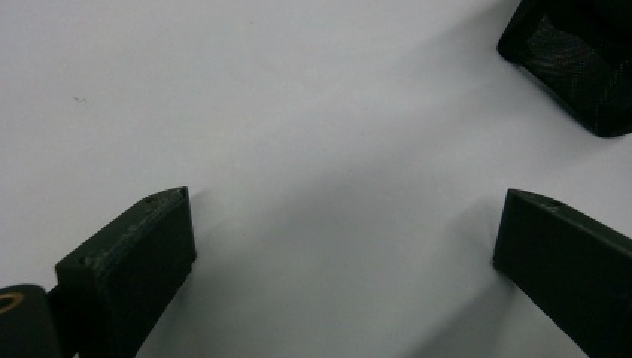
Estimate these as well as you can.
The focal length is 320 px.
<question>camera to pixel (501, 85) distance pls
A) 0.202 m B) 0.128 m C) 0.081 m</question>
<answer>B) 0.128 m</answer>
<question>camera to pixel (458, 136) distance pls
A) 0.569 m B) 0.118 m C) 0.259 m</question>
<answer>B) 0.118 m</answer>
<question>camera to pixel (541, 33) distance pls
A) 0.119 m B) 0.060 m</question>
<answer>A) 0.119 m</answer>
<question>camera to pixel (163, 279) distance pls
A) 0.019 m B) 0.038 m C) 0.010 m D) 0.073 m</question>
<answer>D) 0.073 m</answer>
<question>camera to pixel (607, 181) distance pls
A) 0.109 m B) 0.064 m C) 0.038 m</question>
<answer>A) 0.109 m</answer>
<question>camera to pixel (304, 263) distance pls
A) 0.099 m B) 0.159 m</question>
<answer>A) 0.099 m</answer>
